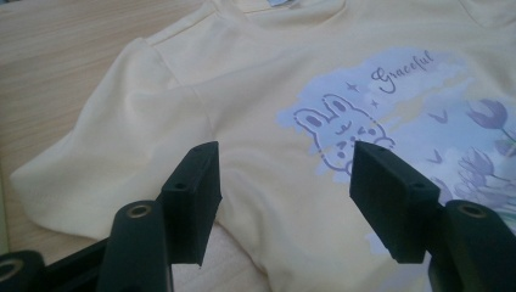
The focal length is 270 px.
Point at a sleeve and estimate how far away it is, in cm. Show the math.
Position in the image: (106, 167)
Edges: (44, 225), (178, 82)
Size in the image = sqrt((178 - 44)^2 + (225 - 82)^2) = 196 px
Physical size ≈ 14.1 cm
Depth = focal length * physical size / size in the image = 270 * 14.1 / 196 = 19.4 cm
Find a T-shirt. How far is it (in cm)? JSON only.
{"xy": [298, 78], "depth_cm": 24.4}
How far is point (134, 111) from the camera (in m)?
0.21
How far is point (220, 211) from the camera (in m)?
0.18
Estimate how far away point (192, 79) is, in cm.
23.6
